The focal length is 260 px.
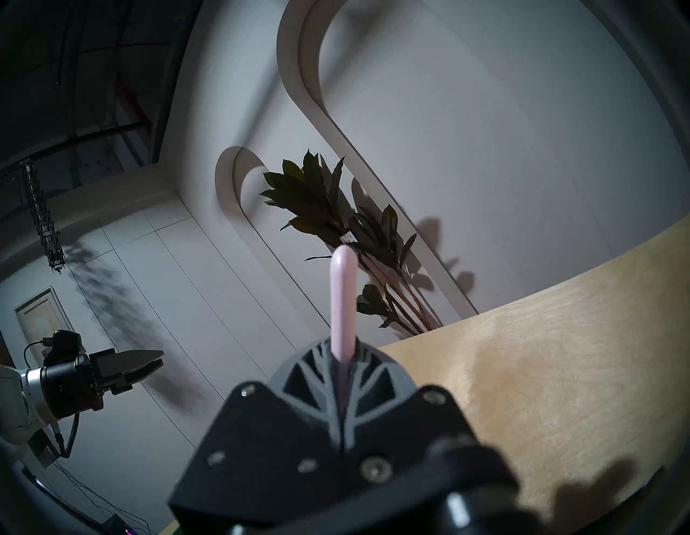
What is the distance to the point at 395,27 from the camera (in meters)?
1.110

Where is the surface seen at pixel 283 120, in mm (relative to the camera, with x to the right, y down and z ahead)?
(-346, -883, 1505)

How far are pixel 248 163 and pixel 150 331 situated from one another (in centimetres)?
157.0

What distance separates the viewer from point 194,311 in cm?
219.0

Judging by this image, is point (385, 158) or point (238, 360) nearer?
point (385, 158)

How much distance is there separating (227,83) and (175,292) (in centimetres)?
170.0

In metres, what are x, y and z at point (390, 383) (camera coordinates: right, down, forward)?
(0.016, 0.038, 0.085)

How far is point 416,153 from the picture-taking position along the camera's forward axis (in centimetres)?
136.4

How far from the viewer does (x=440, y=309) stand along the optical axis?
1.480 m

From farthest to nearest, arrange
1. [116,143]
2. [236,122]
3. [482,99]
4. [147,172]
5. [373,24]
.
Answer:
[116,143]
[147,172]
[236,122]
[373,24]
[482,99]

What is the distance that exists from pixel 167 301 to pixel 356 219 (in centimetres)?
176.6

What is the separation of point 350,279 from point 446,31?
149.0 centimetres

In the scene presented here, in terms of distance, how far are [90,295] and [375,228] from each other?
7.299ft

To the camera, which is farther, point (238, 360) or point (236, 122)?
point (238, 360)

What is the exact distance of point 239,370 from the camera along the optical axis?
2.188m

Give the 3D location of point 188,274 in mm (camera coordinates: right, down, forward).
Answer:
(-1384, 61, 2290)

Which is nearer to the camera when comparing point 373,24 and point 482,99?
point 482,99

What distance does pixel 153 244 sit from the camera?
2214 mm

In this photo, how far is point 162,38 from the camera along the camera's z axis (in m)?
2.623

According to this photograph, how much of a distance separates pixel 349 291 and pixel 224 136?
2192mm

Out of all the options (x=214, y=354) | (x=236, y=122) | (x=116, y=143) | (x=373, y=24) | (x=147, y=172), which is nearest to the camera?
(x=373, y=24)

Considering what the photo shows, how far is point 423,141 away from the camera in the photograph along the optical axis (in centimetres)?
131.5

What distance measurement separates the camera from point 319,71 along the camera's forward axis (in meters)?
1.440
